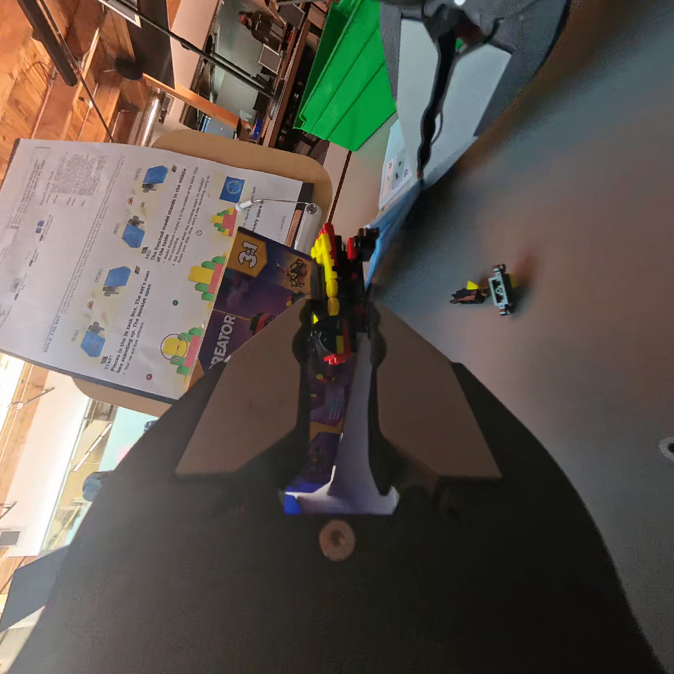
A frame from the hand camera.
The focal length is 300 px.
(1) How far into the scene is the surface at (135, 427), counting from the camera?
A: 2534 millimeters
B: 4184 millimeters
C: 11405 millimeters
D: 6908 millimeters
Solution: B
(2) What's the camera's distance to the surface at (362, 374)?
A: 202 millimeters
B: 398 millimeters
C: 283 millimeters
Solution: C
(3) Give me the depth of the surface at (401, 478).
A: 40 millimeters
B: 70 millimeters
Solution: B
(4) Distance between the surface at (9, 440) and the surface at (655, 480) please
A: 17277 millimeters
B: 10779 millimeters
C: 6725 millimeters
Solution: C
(5) At what distance from the camera does the surface at (5, 595) appear?
A: 4515 millimeters
B: 2225 millimeters
Solution: A
(6) As seen in the photo, which lies farther from the camera: the surface at (32, 243) or the surface at (655, 480)?
A: the surface at (655, 480)
B: the surface at (32, 243)
Solution: B
(7) At what distance from the camera does the surface at (9, 440) appear?
A: 4497 millimeters
B: 6356 millimeters
C: 2252 millimeters
D: 3182 millimeters
Solution: A
